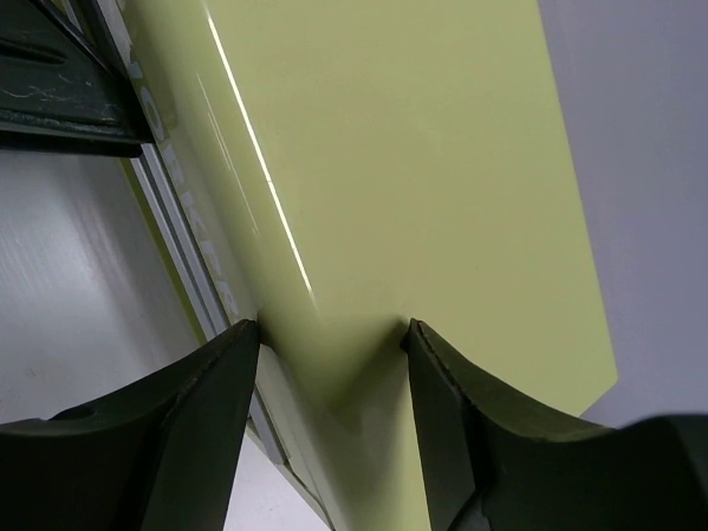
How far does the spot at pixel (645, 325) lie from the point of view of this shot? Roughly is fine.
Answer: Roughly 16 inches.
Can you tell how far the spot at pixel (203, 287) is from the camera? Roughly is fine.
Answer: Roughly 8 inches.
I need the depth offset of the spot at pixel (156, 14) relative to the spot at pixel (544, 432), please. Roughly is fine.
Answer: Roughly 2 inches.
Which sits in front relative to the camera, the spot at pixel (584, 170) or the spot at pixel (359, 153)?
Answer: The spot at pixel (359, 153).
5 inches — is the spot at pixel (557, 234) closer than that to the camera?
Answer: No.
